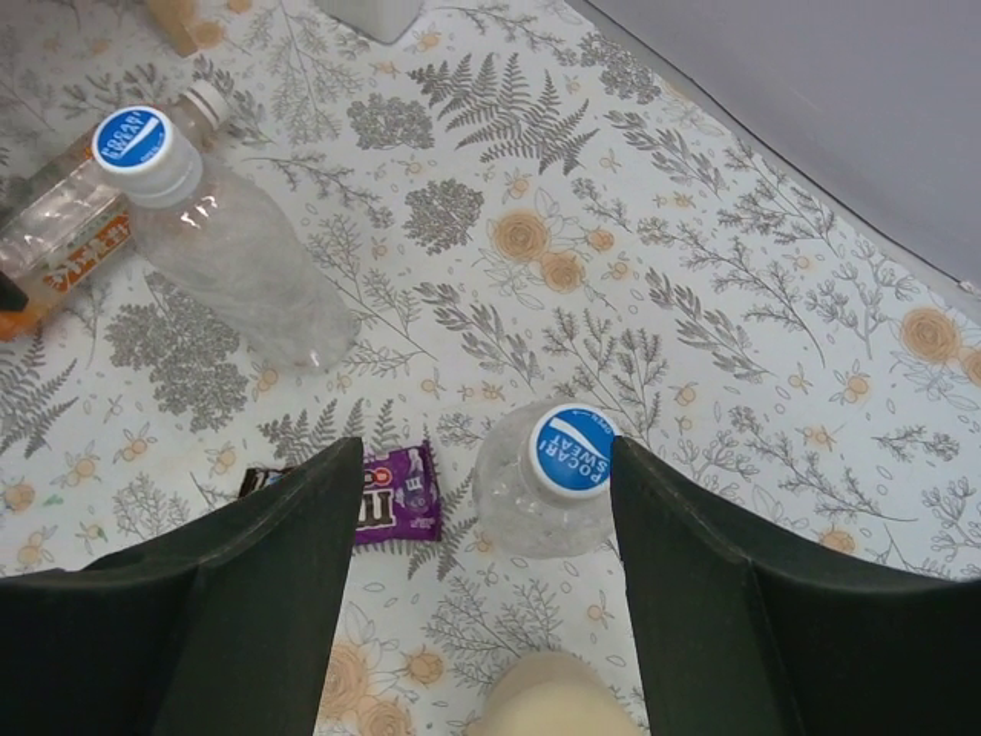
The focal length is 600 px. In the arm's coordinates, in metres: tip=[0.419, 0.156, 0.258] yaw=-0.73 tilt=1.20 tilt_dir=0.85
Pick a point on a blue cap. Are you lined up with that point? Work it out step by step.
Blue cap: pixel (574, 436)
Where the gripper would land if lowered straight down: (494, 527)
Gap right in the picture ≈ 0.025 m
Gap up in the picture ≈ 0.011 m
Picture right, in the arm's axes = (cos(yaw), sin(yaw)) = (cos(-0.73), sin(-0.73)) = (0.745, -0.667)
Picture up, in the arm's axes = (-sin(yaw), cos(yaw)) = (0.667, 0.745)
Move = gap right × picture right + gap up × picture up = 0.025 × (0.745, -0.667) + 0.011 × (0.667, 0.745) = (0.026, -0.008) m
Goal = tip + move = (0.419, 0.156) + (0.026, -0.008) = (0.445, 0.148) m
Distance to move = √(0.026² + (-0.008)²) = 0.027 m
Lined up (within 0.02 m)? 0.027 ≥ 0.02, so no
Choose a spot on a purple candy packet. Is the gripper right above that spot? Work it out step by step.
Purple candy packet: pixel (400, 502)
Where the gripper would land if lowered straight down: (494, 527)
Gap right in the picture ≈ -0.058 m
Gap up in the picture ≈ 0.014 m
Picture right, in the arm's axes = (cos(yaw), sin(yaw)) = (cos(-0.73), sin(-0.73)) = (0.745, -0.667)
Picture up, in the arm's axes = (-sin(yaw), cos(yaw)) = (0.667, 0.745)
Move = gap right × picture right + gap up × picture up = -0.058 × (0.745, -0.667) + 0.014 × (0.667, 0.745) = (-0.034, 0.049) m
Goal = tip + move = (0.419, 0.156) + (-0.034, 0.049) = (0.385, 0.205) m
Distance to move = √((-0.034)² + 0.049²) = 0.060 m
Lined up (within 0.02 m)? 0.060 ≥ 0.02, so no
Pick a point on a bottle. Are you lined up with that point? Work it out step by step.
Bottle: pixel (209, 229)
Where the gripper would land if lowered straight down: (494, 527)
Gap right in the picture ≈ -0.117 m
Gap up in the picture ≈ 0.105 m
Picture right, in the arm's axes = (cos(yaw), sin(yaw)) = (cos(-0.73), sin(-0.73)) = (0.745, -0.667)
Picture up, in the arm's axes = (-sin(yaw), cos(yaw)) = (0.667, 0.745)
Move = gap right × picture right + gap up × picture up = -0.117 × (0.745, -0.667) + 0.105 × (0.667, 0.745) = (-0.017, 0.156) m
Goal = tip + move = (0.419, 0.156) + (-0.017, 0.156) = (0.402, 0.312) m
Distance to move = √((-0.017)² + 0.156²) = 0.157 m
Lined up (within 0.02 m)? 0.157 ≥ 0.02, so no
